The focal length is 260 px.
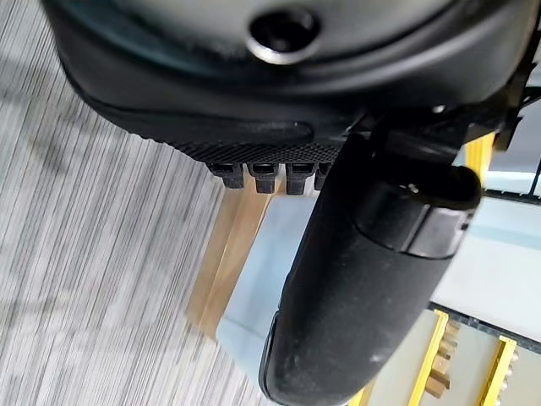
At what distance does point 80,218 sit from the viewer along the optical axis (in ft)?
1.830

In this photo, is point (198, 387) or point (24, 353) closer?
point (24, 353)

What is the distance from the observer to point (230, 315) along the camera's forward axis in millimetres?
653

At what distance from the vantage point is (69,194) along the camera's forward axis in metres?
0.532

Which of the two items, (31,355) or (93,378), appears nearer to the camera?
(31,355)

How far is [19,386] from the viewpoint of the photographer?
0.546 metres

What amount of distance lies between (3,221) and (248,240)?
48.6 centimetres

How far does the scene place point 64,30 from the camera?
42 millimetres

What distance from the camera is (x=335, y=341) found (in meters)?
0.075

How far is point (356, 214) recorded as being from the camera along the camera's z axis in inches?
2.43

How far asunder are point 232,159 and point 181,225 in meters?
0.705

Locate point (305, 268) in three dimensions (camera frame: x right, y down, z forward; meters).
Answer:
(0.007, 0.016, 0.074)

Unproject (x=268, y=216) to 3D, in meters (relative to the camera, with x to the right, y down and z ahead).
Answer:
(-0.038, 0.004, 0.679)

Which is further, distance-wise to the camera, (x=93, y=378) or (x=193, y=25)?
(x=93, y=378)

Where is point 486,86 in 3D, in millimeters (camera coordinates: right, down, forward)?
(38, -24, 48)

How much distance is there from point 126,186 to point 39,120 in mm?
195

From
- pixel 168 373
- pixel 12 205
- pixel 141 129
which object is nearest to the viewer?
pixel 141 129

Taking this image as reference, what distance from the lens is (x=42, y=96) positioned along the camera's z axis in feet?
1.502

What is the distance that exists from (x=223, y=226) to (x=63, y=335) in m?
0.449

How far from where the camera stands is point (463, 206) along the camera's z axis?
0.057 meters

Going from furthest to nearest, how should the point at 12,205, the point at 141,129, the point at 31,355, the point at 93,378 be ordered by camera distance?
1. the point at 93,378
2. the point at 31,355
3. the point at 12,205
4. the point at 141,129

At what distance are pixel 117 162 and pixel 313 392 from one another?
655 millimetres

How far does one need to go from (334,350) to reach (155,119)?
7.8 centimetres
